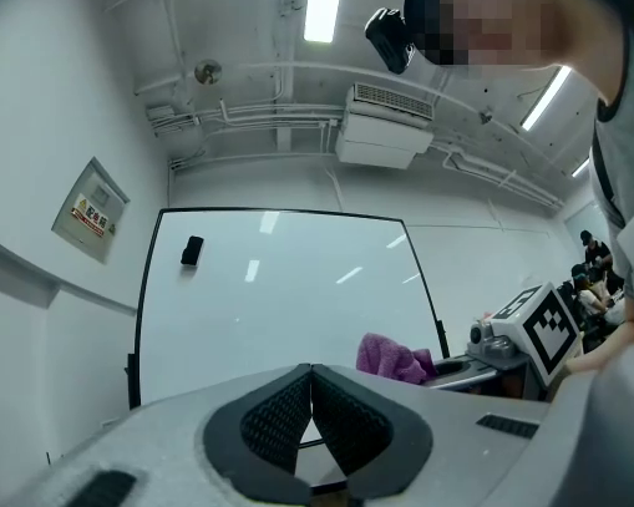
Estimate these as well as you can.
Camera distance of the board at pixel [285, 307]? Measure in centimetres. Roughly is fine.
62
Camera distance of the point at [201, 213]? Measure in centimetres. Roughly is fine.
70
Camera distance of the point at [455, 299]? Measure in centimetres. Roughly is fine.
165
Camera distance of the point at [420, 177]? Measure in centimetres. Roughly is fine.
235
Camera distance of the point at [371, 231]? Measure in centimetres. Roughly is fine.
91
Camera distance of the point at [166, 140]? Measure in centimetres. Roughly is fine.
144
